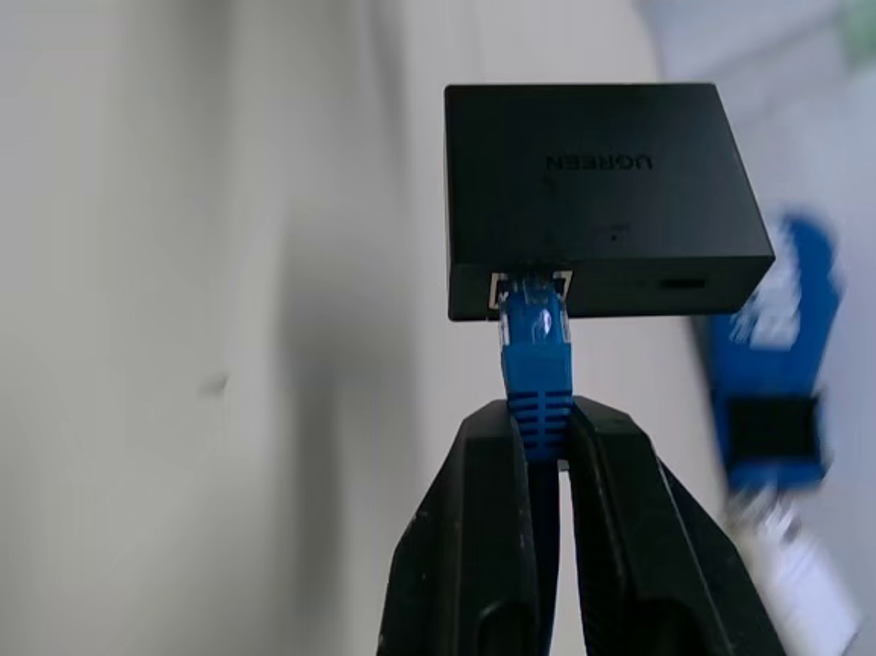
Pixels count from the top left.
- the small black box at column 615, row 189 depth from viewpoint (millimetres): 104
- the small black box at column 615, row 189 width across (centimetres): 5.4
